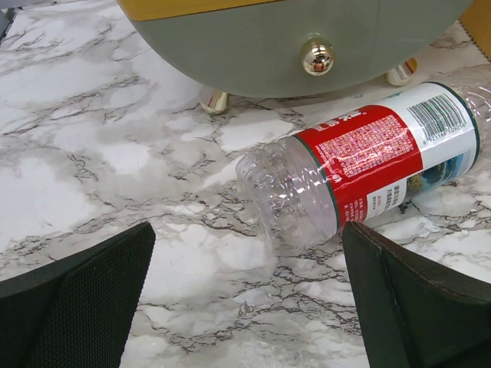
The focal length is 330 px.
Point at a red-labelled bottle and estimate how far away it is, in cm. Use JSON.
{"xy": [337, 172], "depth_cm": 16.5}
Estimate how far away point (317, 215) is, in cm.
16.8
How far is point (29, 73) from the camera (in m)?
0.33
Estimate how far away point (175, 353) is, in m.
0.18
